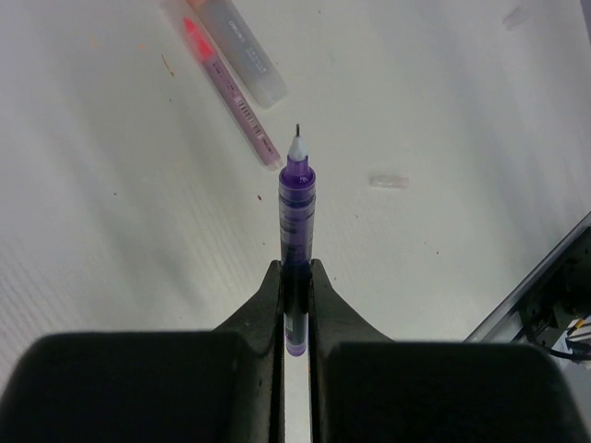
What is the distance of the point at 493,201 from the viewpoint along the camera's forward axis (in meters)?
0.375

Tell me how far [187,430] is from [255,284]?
0.695 ft

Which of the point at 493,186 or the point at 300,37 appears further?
the point at 493,186

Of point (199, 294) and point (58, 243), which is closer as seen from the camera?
point (58, 243)

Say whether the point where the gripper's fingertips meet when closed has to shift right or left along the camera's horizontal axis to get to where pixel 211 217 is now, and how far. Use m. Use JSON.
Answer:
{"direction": "left", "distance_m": 0.054}

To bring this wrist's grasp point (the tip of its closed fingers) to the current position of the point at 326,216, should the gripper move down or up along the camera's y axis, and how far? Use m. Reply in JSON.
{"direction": "up", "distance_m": 0.024}

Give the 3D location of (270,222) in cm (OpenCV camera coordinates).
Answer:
(-2.1, 0.0, 24.6)

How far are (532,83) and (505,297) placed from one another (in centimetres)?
25.3

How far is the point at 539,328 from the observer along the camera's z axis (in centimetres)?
39.1

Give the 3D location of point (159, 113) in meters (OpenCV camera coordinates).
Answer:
(-0.083, -0.065, 0.213)

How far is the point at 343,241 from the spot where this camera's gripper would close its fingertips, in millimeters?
132

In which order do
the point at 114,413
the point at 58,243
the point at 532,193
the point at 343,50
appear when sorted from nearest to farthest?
the point at 114,413 → the point at 58,243 → the point at 343,50 → the point at 532,193

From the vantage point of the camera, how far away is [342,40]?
28.2 centimetres

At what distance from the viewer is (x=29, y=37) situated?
0.598 ft

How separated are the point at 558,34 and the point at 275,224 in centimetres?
47.0

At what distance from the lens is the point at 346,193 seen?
280 millimetres

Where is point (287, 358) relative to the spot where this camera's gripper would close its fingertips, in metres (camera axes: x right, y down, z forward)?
(-0.001, 0.010, -0.072)

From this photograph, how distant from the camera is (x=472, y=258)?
1.163 ft

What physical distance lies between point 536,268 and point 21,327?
475 mm

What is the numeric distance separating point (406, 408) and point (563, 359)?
52.0 centimetres

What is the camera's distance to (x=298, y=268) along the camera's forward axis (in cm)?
11.7

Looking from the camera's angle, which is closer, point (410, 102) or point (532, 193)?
point (410, 102)

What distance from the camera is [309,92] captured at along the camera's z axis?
0.872 ft

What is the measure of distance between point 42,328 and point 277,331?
0.541ft

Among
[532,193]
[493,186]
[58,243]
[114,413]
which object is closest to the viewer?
[114,413]

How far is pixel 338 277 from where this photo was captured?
273mm

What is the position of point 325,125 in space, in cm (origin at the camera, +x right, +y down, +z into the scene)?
(1.9, -7.4, 27.2)
